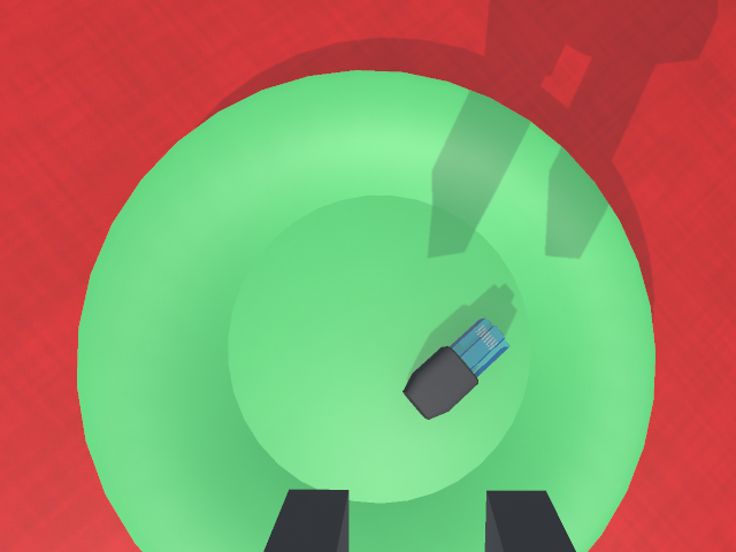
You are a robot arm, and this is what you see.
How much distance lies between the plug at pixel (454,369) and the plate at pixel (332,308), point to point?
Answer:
around 4.2 cm
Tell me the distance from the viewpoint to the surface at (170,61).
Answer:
around 18.7 cm
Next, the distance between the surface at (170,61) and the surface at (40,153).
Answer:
around 4.8 cm
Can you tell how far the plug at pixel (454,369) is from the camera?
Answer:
around 16.5 cm
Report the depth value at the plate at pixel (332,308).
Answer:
around 17.7 cm
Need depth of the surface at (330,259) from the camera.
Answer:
around 17.9 cm
